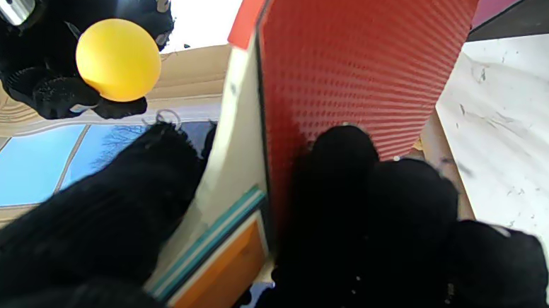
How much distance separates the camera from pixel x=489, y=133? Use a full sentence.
The range from the camera to pixel x=489, y=133 is 441 mm.
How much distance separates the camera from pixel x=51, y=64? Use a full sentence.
The range from the camera to pixel x=51, y=64 is 203 mm.
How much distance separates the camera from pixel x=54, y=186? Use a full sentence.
The range from the camera to pixel x=54, y=186 is 715 mm.
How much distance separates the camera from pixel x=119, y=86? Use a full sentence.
The range from the camera to pixel x=119, y=86 is 187 mm.
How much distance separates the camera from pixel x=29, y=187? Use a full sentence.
The range from the camera to pixel x=29, y=187 is 720 mm.
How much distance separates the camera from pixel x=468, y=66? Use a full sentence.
The range from the camera to pixel x=468, y=66 is 490 mm.
